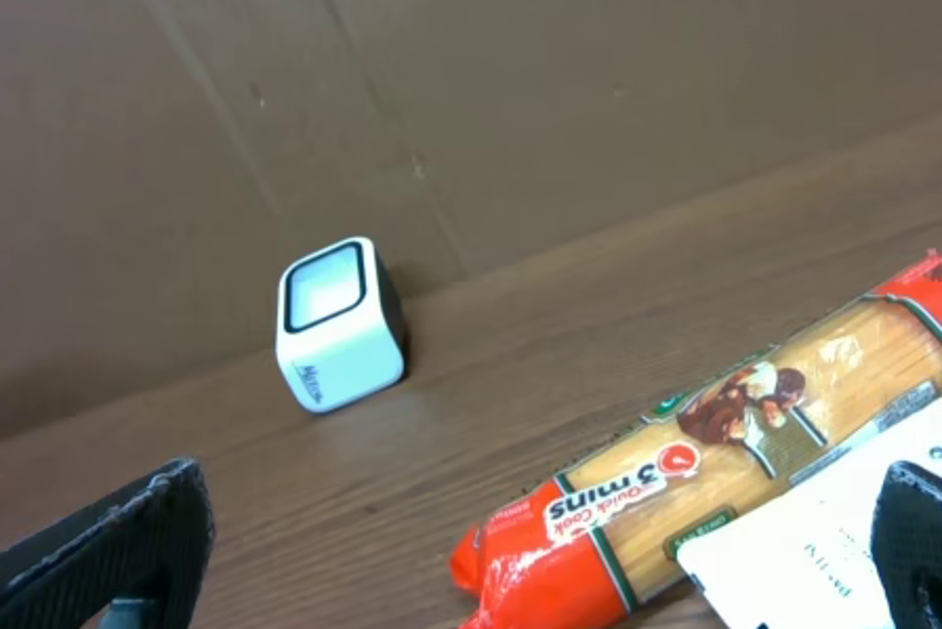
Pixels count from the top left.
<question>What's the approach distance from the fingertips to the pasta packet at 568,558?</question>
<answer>Looking down the gripper's axis, the fingertips are behind the pasta packet at 568,558 by 12.9 cm.</answer>
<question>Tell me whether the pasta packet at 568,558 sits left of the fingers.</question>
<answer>no</answer>
